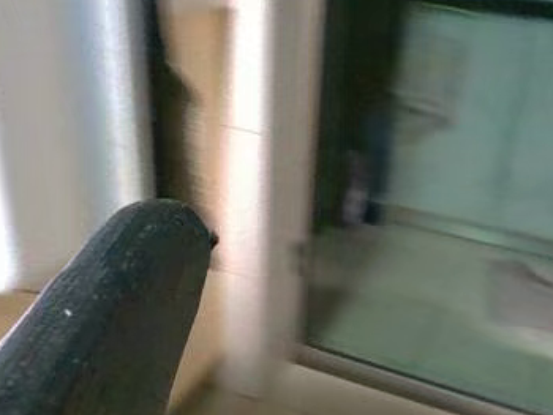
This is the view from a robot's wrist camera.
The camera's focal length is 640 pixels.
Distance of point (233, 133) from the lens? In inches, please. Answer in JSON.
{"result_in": 44.5}

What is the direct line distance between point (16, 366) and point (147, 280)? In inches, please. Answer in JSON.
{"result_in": 0.8}

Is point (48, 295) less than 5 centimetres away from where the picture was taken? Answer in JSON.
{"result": false}

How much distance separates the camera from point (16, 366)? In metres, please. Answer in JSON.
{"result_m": 0.065}

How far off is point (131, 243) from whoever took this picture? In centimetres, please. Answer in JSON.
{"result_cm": 8.3}

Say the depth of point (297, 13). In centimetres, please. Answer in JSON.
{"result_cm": 108.9}

